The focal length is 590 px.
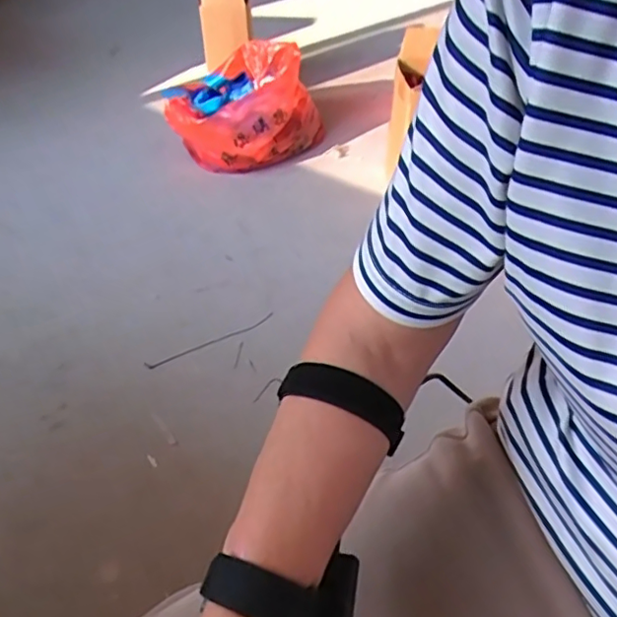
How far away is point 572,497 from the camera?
0.332 meters

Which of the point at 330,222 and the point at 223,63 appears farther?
the point at 223,63

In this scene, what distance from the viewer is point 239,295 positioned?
1.335 metres

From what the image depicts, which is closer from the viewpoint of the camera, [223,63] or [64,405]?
[64,405]

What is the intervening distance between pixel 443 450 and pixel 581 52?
1.011ft

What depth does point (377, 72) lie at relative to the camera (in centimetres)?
200.0

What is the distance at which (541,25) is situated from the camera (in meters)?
0.211

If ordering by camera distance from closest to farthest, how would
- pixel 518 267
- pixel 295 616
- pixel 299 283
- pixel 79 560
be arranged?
pixel 518 267 → pixel 295 616 → pixel 79 560 → pixel 299 283

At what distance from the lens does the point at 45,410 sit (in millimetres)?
1098

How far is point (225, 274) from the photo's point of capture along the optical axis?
4.301 feet

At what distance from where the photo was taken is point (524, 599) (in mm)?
354

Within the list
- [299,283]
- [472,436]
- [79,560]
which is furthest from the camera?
[299,283]

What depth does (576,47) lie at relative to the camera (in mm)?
207

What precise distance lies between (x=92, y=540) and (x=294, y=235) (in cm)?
77.5

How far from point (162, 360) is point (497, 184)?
1002mm

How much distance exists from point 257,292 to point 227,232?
0.605ft

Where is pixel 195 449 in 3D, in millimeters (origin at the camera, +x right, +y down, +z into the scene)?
(-195, 245, 1025)

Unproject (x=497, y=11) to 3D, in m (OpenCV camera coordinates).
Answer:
(0.071, -0.111, 0.222)

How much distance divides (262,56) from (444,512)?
1.387 metres

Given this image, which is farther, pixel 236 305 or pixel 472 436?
pixel 236 305

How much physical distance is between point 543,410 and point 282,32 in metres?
1.928

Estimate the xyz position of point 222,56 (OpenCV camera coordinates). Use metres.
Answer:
(-0.230, -0.671, 1.580)

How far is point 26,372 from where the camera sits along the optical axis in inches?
45.24
